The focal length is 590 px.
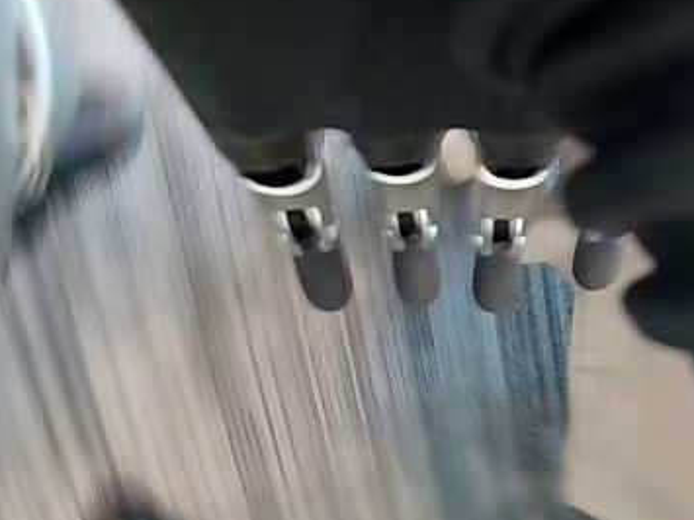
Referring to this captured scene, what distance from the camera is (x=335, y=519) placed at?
0.645 metres

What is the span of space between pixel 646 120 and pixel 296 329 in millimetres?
589

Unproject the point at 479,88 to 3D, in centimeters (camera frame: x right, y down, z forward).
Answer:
(1.7, -2.2, 7.8)

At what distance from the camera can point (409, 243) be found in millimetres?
169

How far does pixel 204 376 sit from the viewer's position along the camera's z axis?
0.607 m

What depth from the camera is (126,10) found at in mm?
82

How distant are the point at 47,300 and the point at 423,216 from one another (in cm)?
51.4

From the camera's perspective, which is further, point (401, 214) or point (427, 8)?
point (401, 214)

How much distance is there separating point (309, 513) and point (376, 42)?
2.106 feet

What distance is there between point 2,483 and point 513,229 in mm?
594

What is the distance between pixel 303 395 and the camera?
63.5 cm

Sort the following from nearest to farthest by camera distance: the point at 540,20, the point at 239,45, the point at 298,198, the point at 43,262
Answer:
the point at 540,20
the point at 239,45
the point at 298,198
the point at 43,262

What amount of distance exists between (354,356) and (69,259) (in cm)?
28.4

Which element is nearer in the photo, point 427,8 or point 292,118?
point 427,8

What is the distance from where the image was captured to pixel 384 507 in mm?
660

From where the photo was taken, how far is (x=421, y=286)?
18.3cm

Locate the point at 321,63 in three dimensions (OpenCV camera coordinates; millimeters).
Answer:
(-3, -25, 82)

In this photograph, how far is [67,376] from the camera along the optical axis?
588 mm

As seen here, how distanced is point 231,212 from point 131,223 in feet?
0.291

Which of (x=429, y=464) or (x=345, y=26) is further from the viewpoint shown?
(x=429, y=464)

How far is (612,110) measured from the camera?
0.201ft

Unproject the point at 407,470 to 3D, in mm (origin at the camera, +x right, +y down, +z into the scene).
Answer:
(70, 246, 666)

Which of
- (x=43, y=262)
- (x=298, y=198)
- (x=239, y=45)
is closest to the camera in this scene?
(x=239, y=45)
